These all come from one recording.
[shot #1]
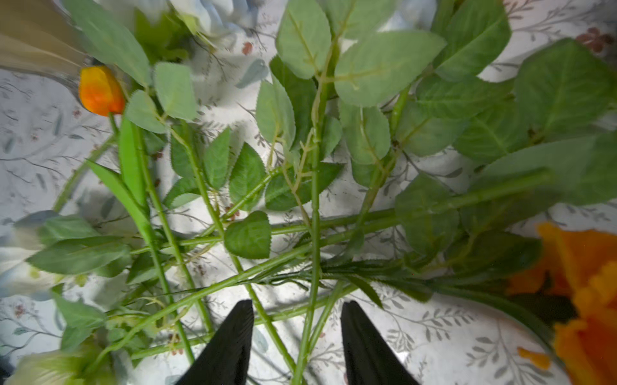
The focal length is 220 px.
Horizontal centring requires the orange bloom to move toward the right.
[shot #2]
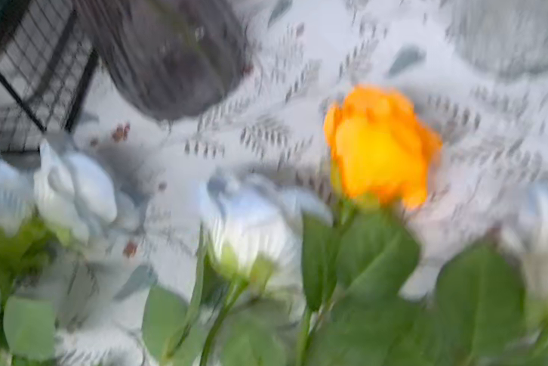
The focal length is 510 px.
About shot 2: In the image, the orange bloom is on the right.
